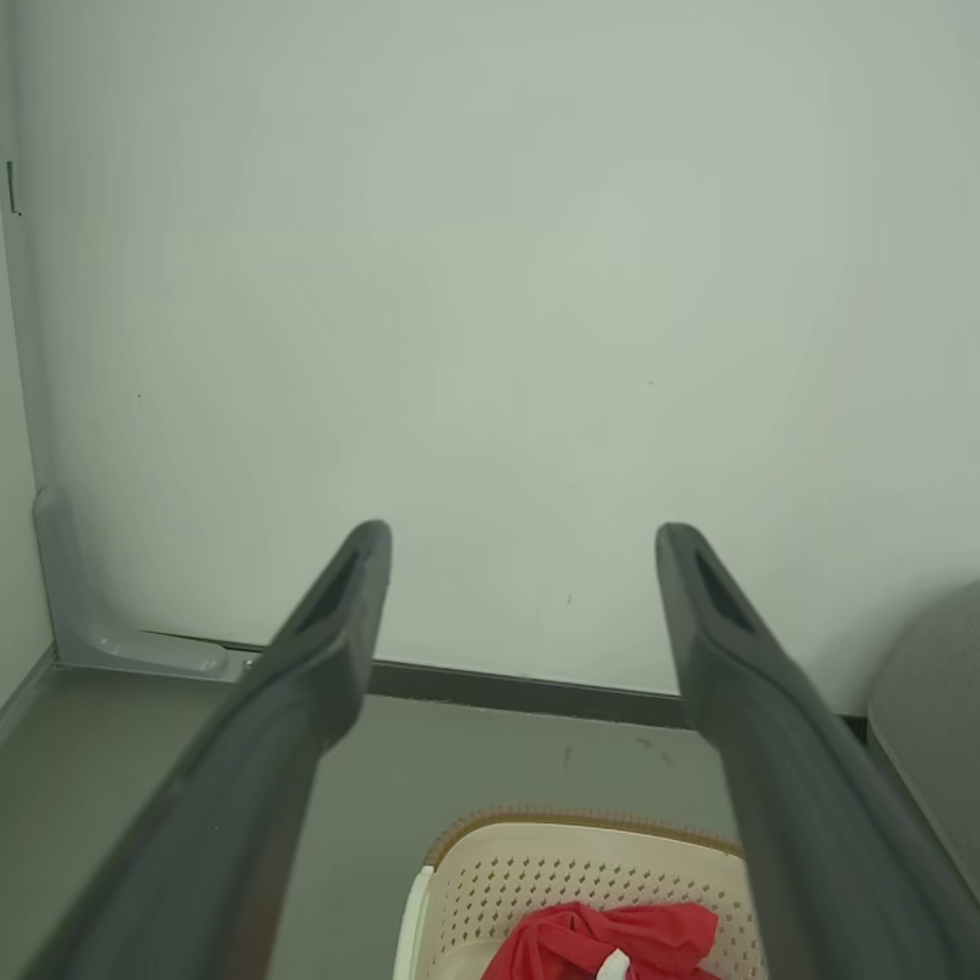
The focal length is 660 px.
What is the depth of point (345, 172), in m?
0.503
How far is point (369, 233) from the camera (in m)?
0.525
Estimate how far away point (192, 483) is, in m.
0.623
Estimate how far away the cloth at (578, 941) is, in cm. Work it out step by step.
Actual size ≈ 16.6 cm
Opposite edges: (505, 941), (713, 941)
Size in the image = 713 − 505 = 208 px
Depth = focal length × actual size ÷ size in the image = 660 × 16.6 ÷ 208 = 52.7 cm
